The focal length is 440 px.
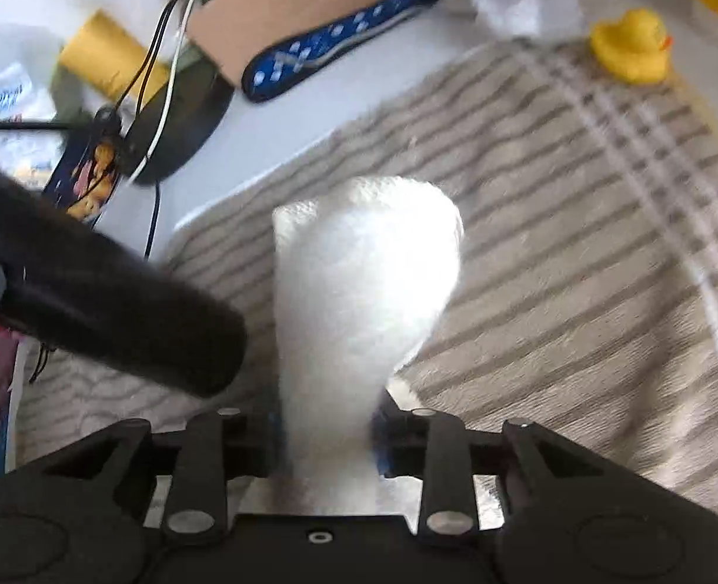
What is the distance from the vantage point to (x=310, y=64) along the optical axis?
333mm

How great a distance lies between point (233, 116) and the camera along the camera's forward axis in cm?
37.7

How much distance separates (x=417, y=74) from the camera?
0.275 metres

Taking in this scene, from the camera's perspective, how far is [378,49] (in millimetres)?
310

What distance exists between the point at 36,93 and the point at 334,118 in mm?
325

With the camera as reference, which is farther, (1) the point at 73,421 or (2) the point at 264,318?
(1) the point at 73,421

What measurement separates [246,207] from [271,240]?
4.5cm

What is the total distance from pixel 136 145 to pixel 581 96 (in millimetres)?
414

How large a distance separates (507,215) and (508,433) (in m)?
0.137

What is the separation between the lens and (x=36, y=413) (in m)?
0.353

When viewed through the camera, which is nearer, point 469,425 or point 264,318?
point 469,425

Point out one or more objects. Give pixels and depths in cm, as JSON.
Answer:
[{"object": "yellow duck", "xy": [631, 46], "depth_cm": 17.0}, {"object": "striped towel", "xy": [584, 243], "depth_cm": 17.7}, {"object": "folded white cloth", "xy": [360, 290], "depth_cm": 12.0}, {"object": "black container", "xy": [53, 272], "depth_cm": 14.5}]

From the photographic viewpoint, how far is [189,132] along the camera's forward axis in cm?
36.8

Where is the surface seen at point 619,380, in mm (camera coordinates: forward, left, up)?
(149, -104, -34)

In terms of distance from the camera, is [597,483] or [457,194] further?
[457,194]

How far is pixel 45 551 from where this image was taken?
0.038 meters

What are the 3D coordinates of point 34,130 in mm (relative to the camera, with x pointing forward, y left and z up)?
(339, 331, 170)

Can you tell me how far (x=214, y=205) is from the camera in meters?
0.319
